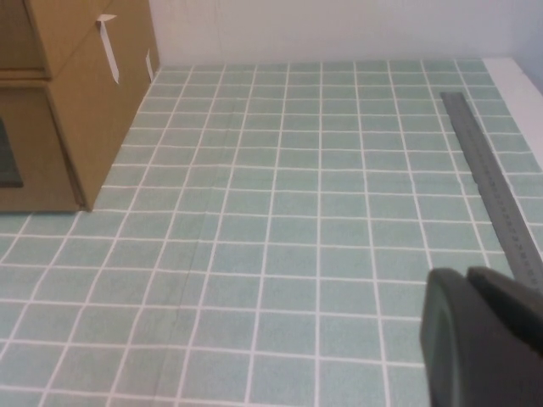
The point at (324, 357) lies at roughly 14.9 in from the camera.
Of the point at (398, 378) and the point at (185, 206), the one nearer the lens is the point at (398, 378).
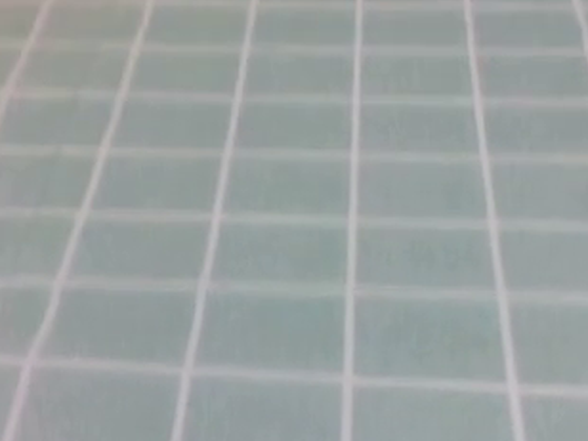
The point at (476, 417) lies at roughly 13.0 in from the camera.
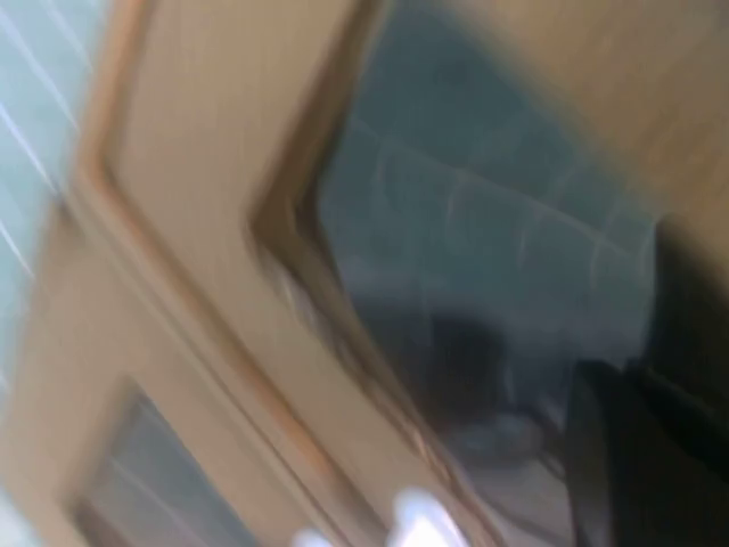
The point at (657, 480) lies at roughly 3.0 in from the camera.
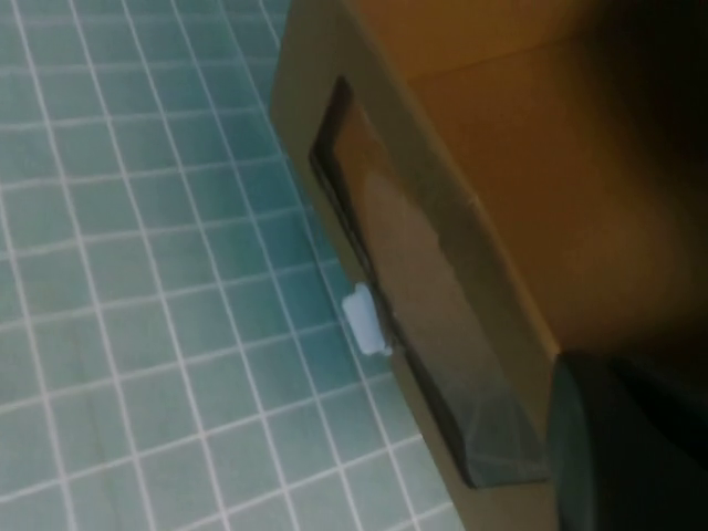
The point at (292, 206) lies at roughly 20.4 in from the camera.
